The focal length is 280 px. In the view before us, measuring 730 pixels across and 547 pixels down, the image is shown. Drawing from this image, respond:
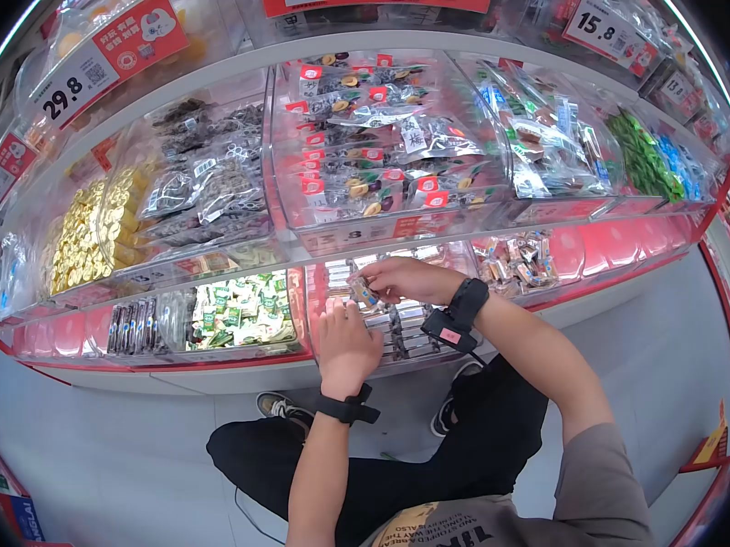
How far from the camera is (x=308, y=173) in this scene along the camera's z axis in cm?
29.9

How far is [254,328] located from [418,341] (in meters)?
0.29

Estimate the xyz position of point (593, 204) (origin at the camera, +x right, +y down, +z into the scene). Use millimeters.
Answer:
(355, -108, 317)

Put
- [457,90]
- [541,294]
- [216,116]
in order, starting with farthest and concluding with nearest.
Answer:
[541,294] → [216,116] → [457,90]

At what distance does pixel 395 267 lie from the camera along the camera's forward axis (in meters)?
0.35

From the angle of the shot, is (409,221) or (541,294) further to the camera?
(541,294)

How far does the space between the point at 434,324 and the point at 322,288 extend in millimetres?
246

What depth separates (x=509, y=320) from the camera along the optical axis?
0.946 feet

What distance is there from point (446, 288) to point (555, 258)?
36.0 centimetres

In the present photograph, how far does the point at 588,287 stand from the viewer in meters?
0.47

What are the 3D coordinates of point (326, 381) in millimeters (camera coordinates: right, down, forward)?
(-49, 139, 339)

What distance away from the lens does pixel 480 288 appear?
1.020ft

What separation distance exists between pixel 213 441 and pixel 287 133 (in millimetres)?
507

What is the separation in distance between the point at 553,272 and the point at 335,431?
50.1 centimetres

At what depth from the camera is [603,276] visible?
0.45 meters

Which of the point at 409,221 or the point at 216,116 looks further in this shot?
the point at 216,116

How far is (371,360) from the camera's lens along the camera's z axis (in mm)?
351

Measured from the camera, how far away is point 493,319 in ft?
0.98

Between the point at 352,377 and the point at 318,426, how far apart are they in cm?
7.6

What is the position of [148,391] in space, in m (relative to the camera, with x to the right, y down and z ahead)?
(-0.904, 0.491, 0.832)

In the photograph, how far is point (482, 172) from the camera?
356mm

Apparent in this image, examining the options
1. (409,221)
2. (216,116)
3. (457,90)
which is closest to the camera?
(409,221)
